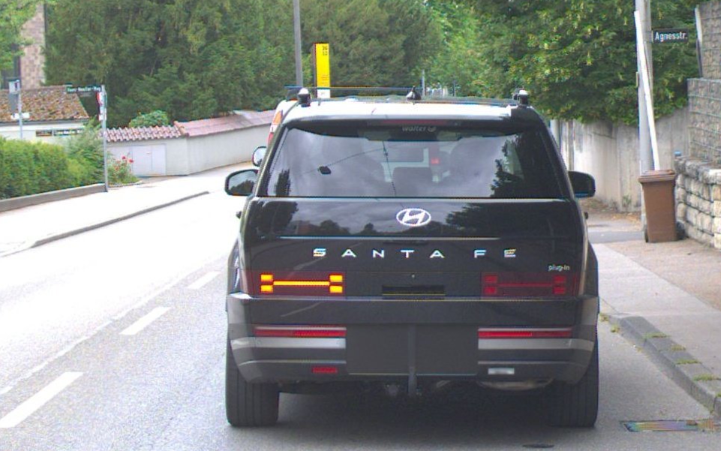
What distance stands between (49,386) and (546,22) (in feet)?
99.0

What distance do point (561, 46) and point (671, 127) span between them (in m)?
7.73

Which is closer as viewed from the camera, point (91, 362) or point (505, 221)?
point (505, 221)

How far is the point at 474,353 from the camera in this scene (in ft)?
39.7

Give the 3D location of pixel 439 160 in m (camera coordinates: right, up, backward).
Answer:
(0.37, 0.30, -12.11)

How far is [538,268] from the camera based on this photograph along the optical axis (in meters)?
12.0

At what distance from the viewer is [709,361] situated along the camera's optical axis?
16221mm

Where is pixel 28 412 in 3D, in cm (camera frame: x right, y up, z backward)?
(-180, -101, -1398)

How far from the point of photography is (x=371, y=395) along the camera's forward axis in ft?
42.2

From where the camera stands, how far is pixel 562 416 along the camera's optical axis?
1237 centimetres

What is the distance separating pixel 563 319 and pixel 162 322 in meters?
8.68

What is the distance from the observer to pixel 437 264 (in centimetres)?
1200

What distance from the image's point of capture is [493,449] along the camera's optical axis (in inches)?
492

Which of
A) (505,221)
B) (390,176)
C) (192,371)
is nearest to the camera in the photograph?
(505,221)

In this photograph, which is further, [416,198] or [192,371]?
[192,371]

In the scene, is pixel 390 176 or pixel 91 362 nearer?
pixel 390 176

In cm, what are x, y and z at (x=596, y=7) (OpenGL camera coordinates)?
(394, 363, -4289)

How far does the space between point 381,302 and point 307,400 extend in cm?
116

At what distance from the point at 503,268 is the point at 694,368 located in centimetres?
419

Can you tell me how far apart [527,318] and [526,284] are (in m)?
0.16

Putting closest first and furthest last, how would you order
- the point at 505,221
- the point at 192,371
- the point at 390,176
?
the point at 505,221 → the point at 390,176 → the point at 192,371

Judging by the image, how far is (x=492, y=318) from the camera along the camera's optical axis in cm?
1207

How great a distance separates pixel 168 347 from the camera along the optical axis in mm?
18334
